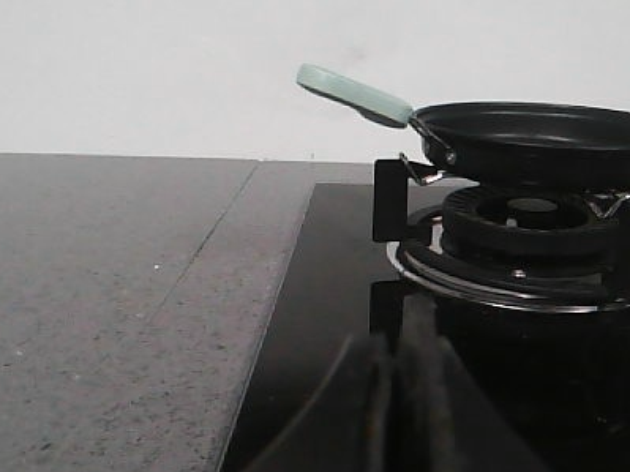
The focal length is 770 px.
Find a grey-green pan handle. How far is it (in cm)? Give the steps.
Pixel: (389, 111)
Edge pixels: (299, 72), (410, 120)
Apparent size = √((410 − 299)² + (120 − 72)²) = 121 px
Physical size ≈ 6.1 cm
Depth = focal length × physical size / apparent size = 770 × 6.1 / 121 = 38.8 cm
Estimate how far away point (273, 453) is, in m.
0.084
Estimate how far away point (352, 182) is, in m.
0.677
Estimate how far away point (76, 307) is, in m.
0.411
